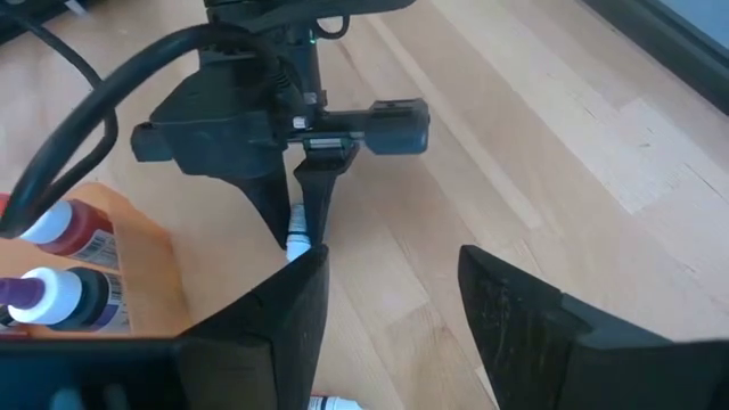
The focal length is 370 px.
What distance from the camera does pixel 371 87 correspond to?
0.31 meters

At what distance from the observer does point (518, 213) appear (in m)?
0.25

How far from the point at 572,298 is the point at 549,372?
0.050 ft

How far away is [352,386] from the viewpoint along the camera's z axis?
9.11 inches

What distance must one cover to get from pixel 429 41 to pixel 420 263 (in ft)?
0.64

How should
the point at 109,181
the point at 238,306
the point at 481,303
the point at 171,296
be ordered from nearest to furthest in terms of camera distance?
the point at 238,306
the point at 481,303
the point at 171,296
the point at 109,181

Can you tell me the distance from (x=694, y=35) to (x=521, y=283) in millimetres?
292

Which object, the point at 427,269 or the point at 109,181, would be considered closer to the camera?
the point at 427,269

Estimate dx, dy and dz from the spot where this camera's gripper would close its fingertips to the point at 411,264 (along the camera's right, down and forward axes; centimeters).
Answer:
(2.1, 2.2, 14.4)

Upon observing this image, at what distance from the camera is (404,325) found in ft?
0.79

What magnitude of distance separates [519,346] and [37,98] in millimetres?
501

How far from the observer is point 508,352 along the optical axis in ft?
0.27

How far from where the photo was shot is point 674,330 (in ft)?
0.70

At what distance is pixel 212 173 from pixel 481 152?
0.19m

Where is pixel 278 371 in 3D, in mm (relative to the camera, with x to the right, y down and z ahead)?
(-14, 27, 60)

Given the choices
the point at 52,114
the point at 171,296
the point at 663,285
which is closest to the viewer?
the point at 663,285

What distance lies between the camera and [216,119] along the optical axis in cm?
16.4

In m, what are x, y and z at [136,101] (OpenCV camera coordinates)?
(-0.221, -0.099, 0.355)

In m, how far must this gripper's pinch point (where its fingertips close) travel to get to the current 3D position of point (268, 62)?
0.13

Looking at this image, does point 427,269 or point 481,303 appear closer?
point 481,303

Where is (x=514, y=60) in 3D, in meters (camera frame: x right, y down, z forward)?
(0.121, -0.116, 0.297)

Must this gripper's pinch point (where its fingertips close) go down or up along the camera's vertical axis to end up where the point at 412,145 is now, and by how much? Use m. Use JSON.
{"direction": "up", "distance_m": 0.051}

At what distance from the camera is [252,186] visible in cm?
23.0

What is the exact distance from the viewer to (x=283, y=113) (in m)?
0.18

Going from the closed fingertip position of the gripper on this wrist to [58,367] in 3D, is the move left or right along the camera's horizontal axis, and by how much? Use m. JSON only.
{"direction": "left", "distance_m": 0.039}

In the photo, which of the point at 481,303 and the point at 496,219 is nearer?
the point at 481,303

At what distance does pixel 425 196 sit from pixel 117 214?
20.9 centimetres
